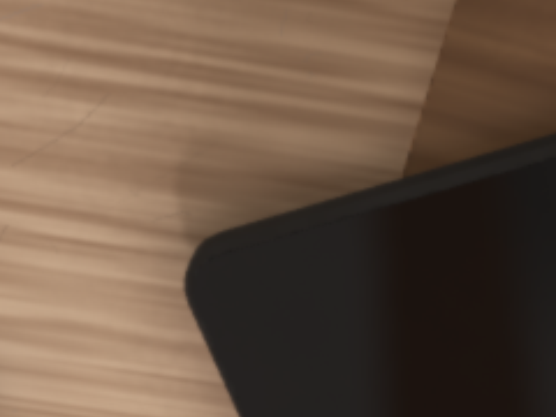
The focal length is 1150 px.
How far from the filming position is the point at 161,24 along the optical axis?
216mm

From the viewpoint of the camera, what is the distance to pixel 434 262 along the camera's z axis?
0.218 m

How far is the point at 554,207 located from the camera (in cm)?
21.1

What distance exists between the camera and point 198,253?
0.224 meters

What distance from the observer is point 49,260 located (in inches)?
9.38
